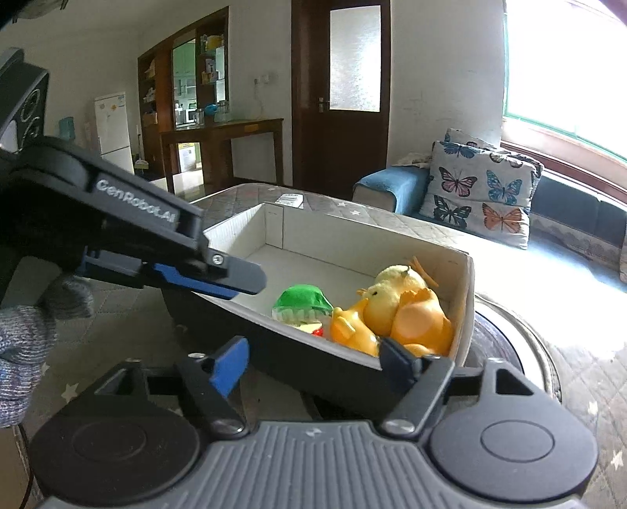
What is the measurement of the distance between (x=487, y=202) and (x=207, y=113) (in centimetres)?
244.7

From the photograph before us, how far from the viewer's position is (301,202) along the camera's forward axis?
60.6 centimetres

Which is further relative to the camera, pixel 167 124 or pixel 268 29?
pixel 167 124

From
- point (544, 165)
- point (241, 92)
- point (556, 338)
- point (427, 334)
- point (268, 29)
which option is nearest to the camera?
point (427, 334)

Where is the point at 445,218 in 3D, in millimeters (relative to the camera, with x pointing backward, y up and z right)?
(-1375, 272, 678)

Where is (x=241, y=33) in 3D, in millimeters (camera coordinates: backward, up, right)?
(-2037, 2288, -690)

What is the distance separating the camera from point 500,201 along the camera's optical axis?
49.05 inches

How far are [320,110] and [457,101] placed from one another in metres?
1.24

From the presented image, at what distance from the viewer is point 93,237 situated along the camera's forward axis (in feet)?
0.30

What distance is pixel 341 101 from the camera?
2217 mm

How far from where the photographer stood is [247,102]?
2.38 metres

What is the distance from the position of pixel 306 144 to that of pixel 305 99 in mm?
405

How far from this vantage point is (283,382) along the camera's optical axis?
9.20 inches

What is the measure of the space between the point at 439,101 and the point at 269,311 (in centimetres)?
188.0

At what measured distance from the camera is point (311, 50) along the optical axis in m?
1.96

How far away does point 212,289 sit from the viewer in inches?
6.99

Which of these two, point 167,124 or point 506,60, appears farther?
point 167,124

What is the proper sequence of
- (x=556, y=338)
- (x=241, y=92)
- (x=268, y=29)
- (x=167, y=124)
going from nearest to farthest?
(x=556, y=338)
(x=268, y=29)
(x=241, y=92)
(x=167, y=124)

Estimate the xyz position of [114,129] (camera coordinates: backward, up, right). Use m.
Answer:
(-2.929, 1.935, -2.697)

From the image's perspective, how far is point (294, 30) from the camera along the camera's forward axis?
1.79m

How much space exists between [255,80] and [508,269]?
8.762 feet

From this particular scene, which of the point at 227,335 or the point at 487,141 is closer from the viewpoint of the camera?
the point at 227,335

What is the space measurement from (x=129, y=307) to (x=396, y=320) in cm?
30.9
